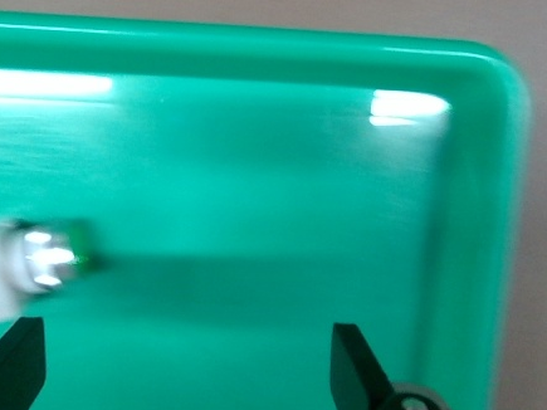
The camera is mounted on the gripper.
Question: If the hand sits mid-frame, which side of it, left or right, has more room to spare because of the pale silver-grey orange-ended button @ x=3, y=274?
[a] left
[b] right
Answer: b

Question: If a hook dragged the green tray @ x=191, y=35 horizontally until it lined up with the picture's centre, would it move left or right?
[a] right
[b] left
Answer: a

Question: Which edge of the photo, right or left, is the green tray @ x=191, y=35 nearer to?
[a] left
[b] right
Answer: a

